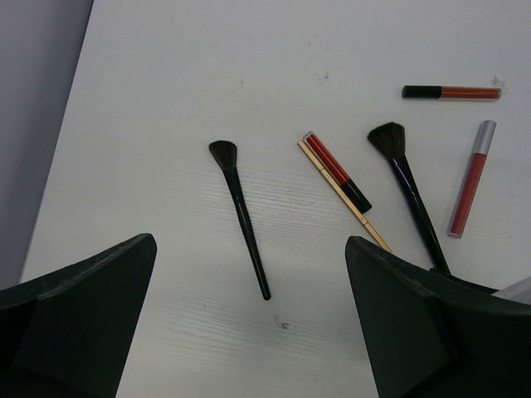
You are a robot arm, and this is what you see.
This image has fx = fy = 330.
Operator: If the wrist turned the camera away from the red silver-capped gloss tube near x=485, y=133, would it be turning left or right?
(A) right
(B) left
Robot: B
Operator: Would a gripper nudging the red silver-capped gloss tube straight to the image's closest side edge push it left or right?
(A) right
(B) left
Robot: A
